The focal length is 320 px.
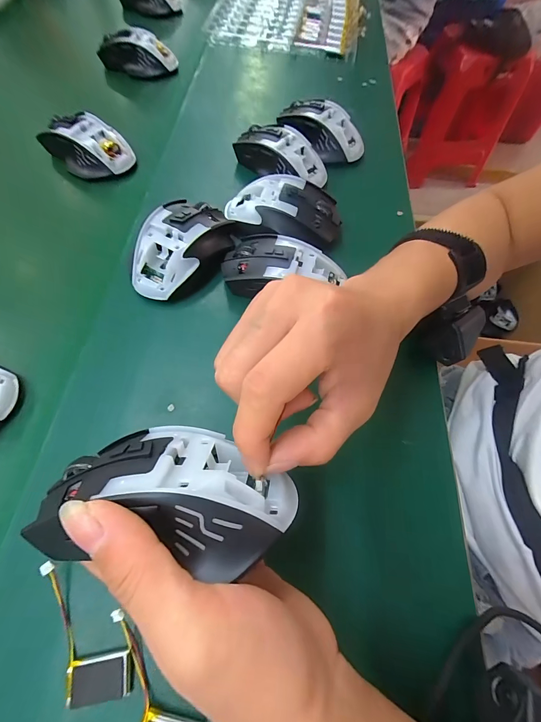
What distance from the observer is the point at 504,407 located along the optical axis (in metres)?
0.32

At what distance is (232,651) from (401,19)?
1.63 meters

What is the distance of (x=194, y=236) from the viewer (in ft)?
0.91

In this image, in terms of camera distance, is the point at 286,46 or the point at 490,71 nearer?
the point at 286,46

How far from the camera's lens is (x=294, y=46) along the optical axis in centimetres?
51.7

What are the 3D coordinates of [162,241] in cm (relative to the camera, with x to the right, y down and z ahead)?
(-9.4, -10.4, 27.6)

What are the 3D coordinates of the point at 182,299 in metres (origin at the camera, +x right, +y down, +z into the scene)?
(-0.079, -0.055, 0.285)

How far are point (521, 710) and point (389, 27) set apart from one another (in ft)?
5.18

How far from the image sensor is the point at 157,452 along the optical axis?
0.14 metres

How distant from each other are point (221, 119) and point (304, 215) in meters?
0.25

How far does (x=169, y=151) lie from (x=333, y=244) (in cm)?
31.4

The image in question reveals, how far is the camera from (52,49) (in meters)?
0.82

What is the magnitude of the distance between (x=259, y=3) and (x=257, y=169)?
0.53 meters

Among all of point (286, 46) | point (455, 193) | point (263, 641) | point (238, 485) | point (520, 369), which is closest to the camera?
point (263, 641)

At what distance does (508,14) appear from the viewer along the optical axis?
4.127ft

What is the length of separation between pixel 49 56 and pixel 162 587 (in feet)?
4.19

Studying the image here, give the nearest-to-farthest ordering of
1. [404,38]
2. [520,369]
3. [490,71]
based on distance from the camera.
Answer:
[520,369] < [404,38] < [490,71]

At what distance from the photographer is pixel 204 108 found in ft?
1.40

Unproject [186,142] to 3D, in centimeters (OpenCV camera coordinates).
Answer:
(-11.7, -30.5, 44.2)

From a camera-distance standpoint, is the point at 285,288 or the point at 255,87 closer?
the point at 285,288

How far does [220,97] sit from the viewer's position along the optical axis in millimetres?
445

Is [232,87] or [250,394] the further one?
[232,87]

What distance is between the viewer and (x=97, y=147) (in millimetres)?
356
